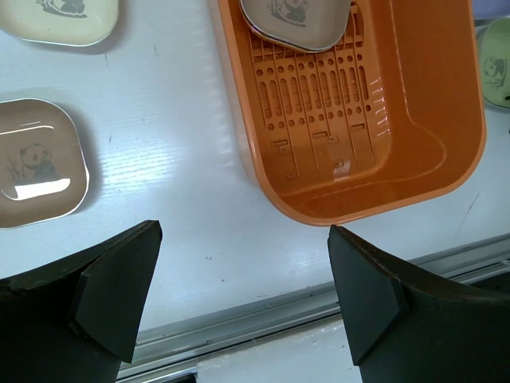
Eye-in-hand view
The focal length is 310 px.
Question: Range to the orange plastic bin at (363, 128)?
A. 48 centimeters
B. 218 centimeters
C. 102 centimeters
Answer: A. 48 centimeters

Question: Which side of the fingers is the orange plastic bin on, and how far over?
A. left: 17 centimeters
B. right: 17 centimeters
Answer: B. right: 17 centimeters

Question: What's the sideways correction so the jaws line up with the brown plate at (43, 169)?
A. right: 27 centimeters
B. left: 27 centimeters
Answer: B. left: 27 centimeters

Question: From this vantage point, how far off is the brown plate at (43, 169)?
A. 40 centimeters
B. 24 centimeters
Answer: A. 40 centimeters

